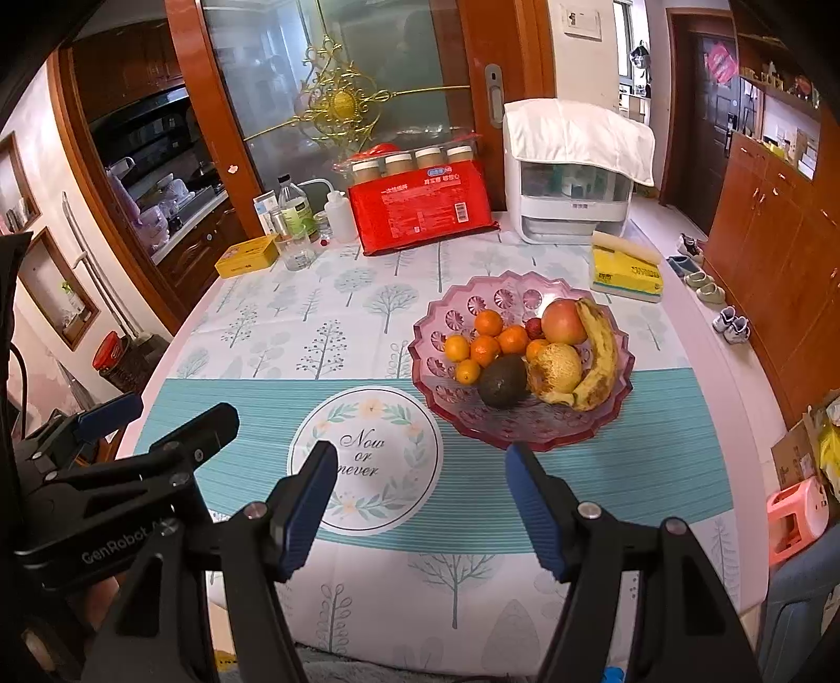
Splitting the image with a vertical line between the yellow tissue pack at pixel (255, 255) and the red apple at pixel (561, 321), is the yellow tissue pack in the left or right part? left
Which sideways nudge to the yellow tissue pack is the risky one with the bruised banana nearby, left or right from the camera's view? right
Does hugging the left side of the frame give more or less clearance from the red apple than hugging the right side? more
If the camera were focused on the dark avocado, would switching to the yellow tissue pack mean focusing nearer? no
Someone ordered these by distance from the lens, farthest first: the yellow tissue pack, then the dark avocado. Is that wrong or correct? correct
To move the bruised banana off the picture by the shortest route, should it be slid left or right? right
